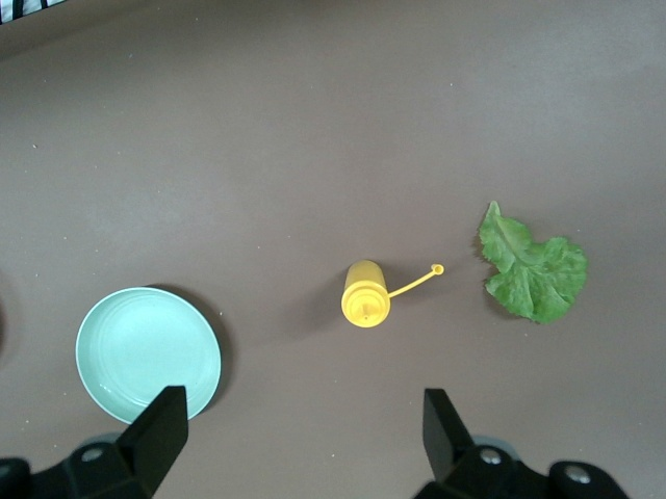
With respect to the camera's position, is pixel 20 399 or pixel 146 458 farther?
pixel 20 399

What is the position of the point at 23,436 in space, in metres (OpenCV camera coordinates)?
(-0.459, 0.272, 0.588)

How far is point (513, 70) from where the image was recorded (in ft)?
1.599

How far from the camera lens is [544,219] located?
1.672 ft

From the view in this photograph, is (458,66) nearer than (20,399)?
Yes

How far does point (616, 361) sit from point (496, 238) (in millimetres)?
235

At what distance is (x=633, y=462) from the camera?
0.546m

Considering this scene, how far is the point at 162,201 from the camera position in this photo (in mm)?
531

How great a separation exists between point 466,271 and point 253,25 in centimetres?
41.2

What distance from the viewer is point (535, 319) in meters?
0.521

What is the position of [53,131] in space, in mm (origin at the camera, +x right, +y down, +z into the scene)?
(-372, -158, 526)

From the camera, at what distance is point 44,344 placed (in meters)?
0.567

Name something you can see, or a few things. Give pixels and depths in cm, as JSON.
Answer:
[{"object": "yellow squeeze bottle", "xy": [363, 296], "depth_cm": 38.2}, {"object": "mint-green plate", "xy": [149, 355], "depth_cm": 55.2}, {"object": "green lettuce leaf", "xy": [532, 273], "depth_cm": 51.1}]

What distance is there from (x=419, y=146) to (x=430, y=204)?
7.4 centimetres

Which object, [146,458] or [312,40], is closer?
[146,458]

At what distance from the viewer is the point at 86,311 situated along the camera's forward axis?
0.557 metres

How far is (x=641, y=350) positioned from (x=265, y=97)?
0.590m

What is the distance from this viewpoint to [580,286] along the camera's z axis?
51.2 centimetres
